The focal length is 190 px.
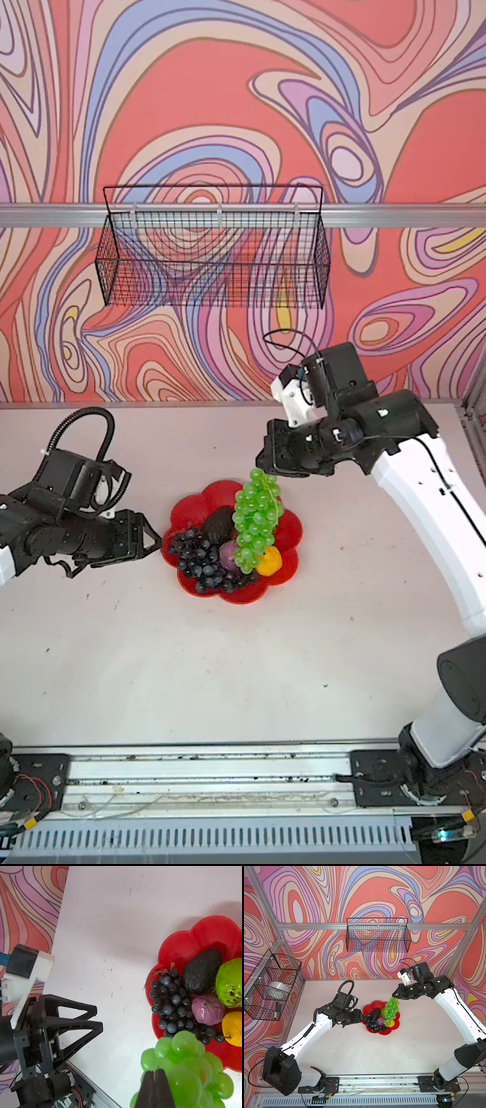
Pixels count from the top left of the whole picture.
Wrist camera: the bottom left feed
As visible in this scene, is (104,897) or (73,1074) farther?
(73,1074)

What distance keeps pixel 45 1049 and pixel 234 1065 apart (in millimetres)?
276

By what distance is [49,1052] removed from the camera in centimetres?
26.2

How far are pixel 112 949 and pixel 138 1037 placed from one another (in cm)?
23.1

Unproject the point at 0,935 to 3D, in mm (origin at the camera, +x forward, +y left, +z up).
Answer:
(672, 374, 158)

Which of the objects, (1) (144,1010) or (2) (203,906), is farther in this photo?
(1) (144,1010)

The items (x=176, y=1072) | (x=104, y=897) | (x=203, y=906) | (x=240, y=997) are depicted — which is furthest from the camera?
(x=104, y=897)

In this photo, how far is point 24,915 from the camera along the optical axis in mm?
696

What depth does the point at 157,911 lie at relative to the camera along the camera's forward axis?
0.43m

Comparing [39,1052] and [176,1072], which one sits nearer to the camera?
[176,1072]

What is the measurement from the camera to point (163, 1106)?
2.76 inches

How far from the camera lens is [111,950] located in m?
0.53

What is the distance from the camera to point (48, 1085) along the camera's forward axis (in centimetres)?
55.6

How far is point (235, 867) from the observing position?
316mm

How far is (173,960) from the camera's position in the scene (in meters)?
0.38

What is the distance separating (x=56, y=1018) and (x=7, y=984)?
68 mm

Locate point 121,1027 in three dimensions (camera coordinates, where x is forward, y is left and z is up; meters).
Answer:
(0.498, -0.007, -0.098)

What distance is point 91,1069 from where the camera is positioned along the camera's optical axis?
0.57 meters

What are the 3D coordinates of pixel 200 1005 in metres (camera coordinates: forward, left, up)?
(0.309, -0.138, -0.030)

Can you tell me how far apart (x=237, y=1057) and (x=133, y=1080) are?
0.860ft

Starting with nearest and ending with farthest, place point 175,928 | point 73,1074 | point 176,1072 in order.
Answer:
point 176,1072 → point 175,928 → point 73,1074

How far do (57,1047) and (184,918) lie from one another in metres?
0.33

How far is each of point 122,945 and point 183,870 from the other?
22.5 centimetres
